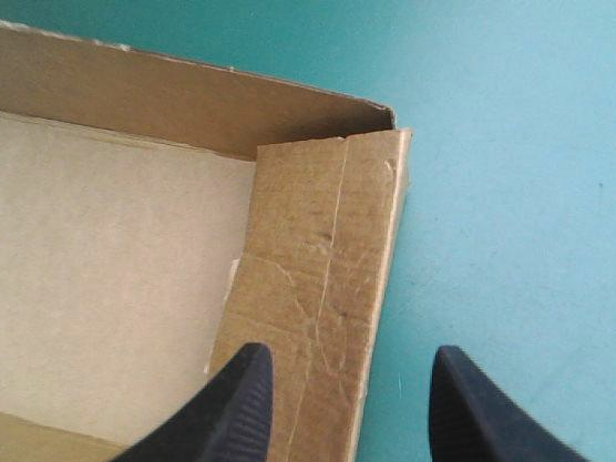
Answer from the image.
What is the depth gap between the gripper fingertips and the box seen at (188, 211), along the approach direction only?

Along where the gripper points, the separation between its tips and the box seen at (188, 211) is 20.0 cm.

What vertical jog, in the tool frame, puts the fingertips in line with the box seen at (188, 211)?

The up/down move of the end effector in its own frame that lines it up with the box seen at (188, 211) is 2.4 cm down.

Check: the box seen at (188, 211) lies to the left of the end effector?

yes

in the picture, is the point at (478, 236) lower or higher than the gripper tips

In the picture, the point at (478, 236) appears higher than the gripper tips.

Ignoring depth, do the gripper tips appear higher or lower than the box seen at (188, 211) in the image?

In the image, the gripper tips appear lower than the box seen at (188, 211).

